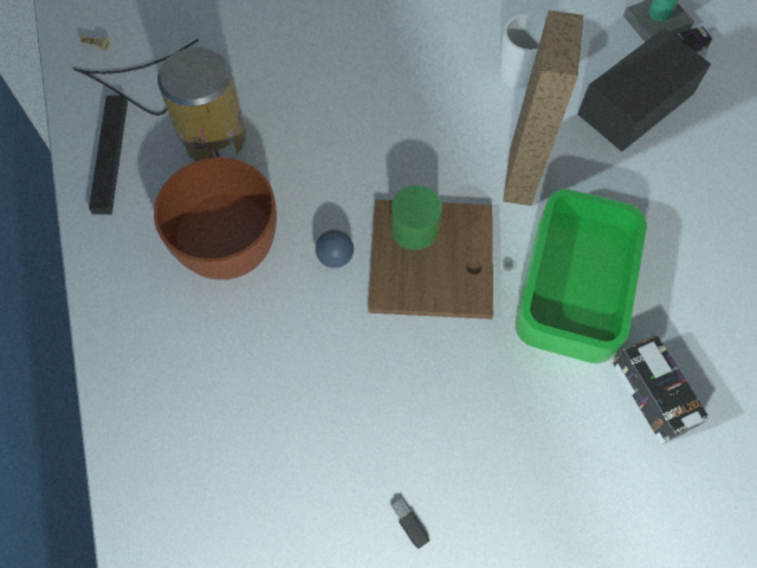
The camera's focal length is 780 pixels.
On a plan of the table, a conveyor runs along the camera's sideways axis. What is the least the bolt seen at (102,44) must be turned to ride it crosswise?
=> 76 deg
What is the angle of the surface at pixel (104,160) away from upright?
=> 90 deg
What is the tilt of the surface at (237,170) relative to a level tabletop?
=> 86 deg
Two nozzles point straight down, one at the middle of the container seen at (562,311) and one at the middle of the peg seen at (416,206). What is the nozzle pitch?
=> 0.176 m
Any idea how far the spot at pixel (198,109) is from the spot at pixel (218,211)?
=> 0.112 m
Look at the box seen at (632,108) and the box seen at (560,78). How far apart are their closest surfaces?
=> 0.073 m
